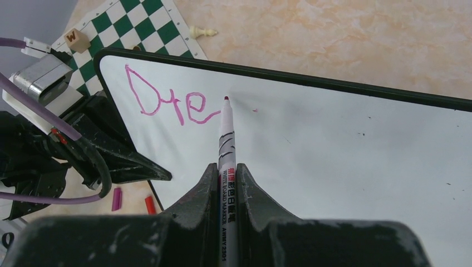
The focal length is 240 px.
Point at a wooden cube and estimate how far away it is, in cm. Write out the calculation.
Position in the image: (77, 41)
Edges: (69, 48), (84, 34)
Apparent size = sqrt((84 - 69)^2 + (48 - 34)^2) = 21 px
Real size: about 4.0 cm
Depth = focal length * real size / apparent size = 240 * 4.0 / 21 = 45.7 cm
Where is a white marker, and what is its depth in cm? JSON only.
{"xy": [226, 161], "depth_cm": 13.1}
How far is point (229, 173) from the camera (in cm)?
11.9
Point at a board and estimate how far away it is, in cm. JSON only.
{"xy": [127, 23], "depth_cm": 48.0}
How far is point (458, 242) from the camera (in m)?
0.230
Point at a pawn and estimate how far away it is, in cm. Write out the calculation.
Position in the image: (197, 31)
Edges: (190, 31), (213, 35)
Apparent size = sqrt((213 - 190)^2 + (35 - 31)^2) = 23 px
Real size: about 4.3 cm
Depth = focal length * real size / apparent size = 240 * 4.3 / 23 = 44.9 cm
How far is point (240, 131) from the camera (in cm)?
20.9
